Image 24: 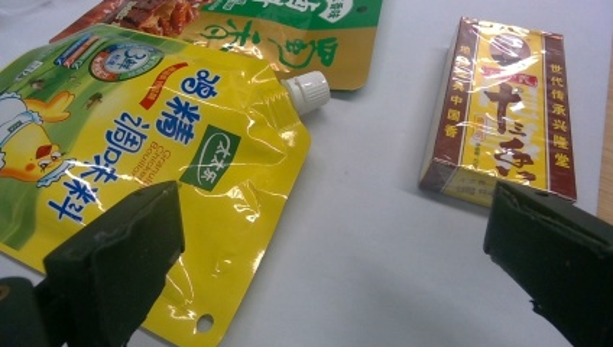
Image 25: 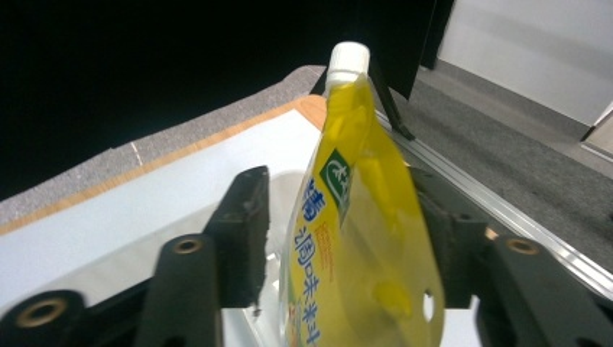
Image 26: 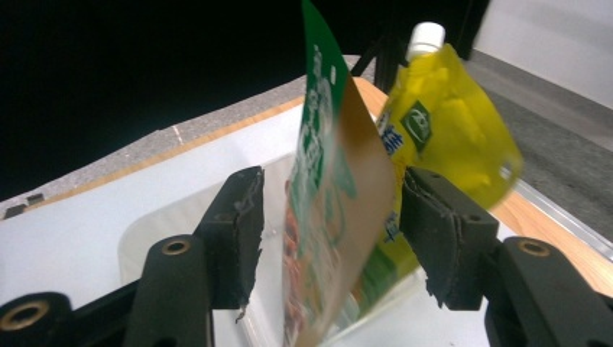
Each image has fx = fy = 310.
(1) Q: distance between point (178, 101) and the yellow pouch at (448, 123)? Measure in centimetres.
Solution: 125.2 cm
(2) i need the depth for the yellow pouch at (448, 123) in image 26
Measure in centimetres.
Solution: 16.3 cm
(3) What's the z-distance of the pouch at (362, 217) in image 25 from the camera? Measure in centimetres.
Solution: 8.3 cm
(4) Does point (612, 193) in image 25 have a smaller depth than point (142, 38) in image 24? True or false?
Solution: false
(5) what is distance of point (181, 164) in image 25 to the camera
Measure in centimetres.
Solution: 40.1 cm
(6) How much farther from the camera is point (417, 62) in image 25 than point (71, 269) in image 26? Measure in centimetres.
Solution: 80.0 cm
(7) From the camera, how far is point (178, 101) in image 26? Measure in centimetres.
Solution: 124.2 cm
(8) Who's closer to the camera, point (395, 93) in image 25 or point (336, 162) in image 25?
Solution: point (336, 162) in image 25
